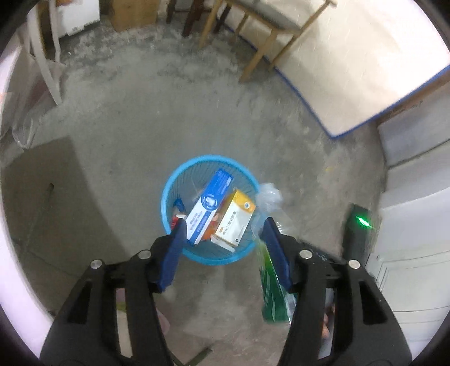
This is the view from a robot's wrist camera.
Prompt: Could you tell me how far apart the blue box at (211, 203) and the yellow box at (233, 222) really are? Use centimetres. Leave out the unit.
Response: 6.9

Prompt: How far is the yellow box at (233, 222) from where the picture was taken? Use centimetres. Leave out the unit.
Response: 38.6

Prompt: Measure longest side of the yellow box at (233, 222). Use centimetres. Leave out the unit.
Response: 12.7

